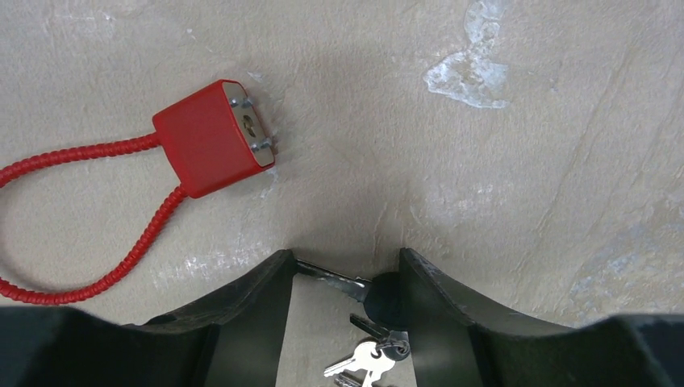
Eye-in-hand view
Given pixel (519, 79) and pixel (353, 289), return the one closer to the camera.
pixel (519, 79)
For this image, is pixel (161, 65) less than 8 cm away from the camera?
no
How long would a straight line from pixel (569, 250) to pixel (161, 65) be?
18.3 cm
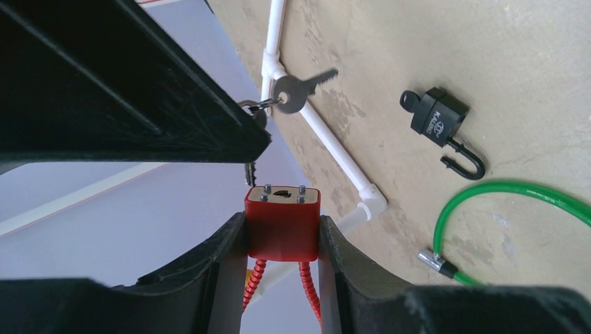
Given pixel (410, 175) and pixel (341, 275), return the one closer to the camera.
pixel (341, 275)
For this image, is pixel (403, 251) less than 80 cm away from the camera?
yes
How long would a straight line from pixel (410, 175) to pixel (403, 251) be?
17.7 cm
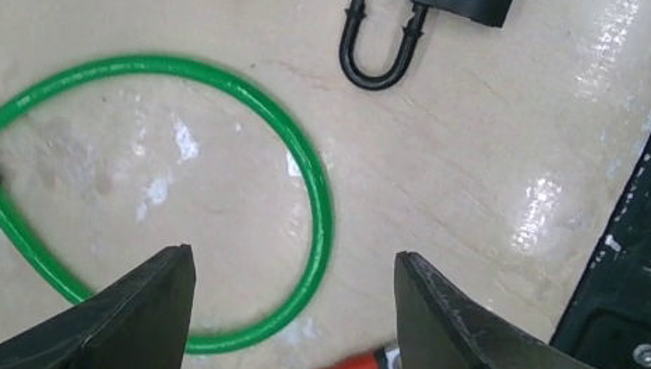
For this image, is pixel (535, 232) less than 50 cm away from the camera?
yes
How long would a straight line from pixel (514, 319) to pixel (196, 217) be?
20.4 cm
